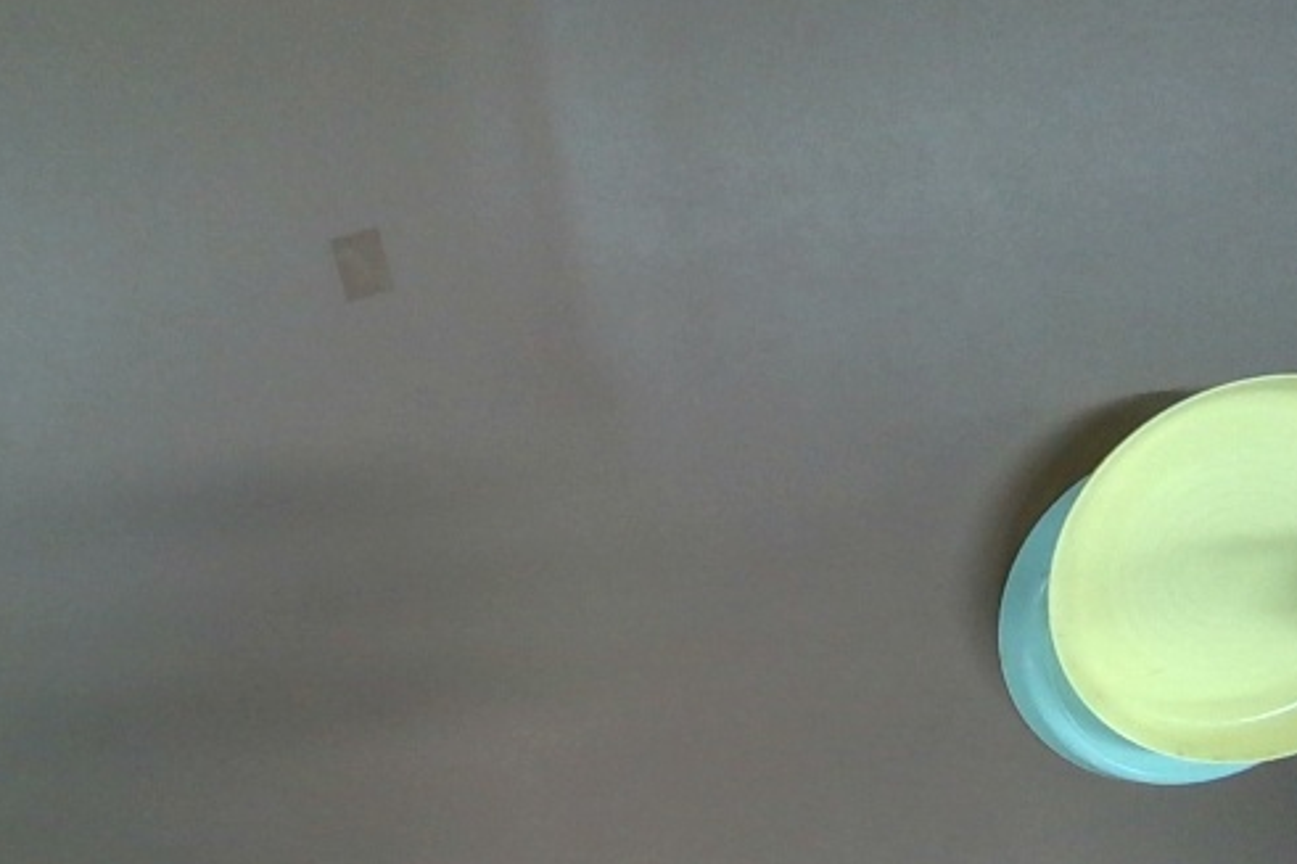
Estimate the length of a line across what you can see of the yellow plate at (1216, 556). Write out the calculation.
Actual size ≈ 18.5 cm
Edges: (1213, 389), (1213, 759)
Size in pixels = 759 - 389 = 370 px
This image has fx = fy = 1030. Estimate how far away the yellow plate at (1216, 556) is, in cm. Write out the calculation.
Depth = focal length · actual size / size in pixels = 1030 · 18.5 / 370 = 51.5 cm
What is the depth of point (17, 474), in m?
0.515
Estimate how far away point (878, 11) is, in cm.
45.2
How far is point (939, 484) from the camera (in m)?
0.504
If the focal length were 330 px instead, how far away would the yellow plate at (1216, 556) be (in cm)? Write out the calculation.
Depth = focal length · actual size / size in pixels = 330 · 18.5 / 370 = 16.5 cm
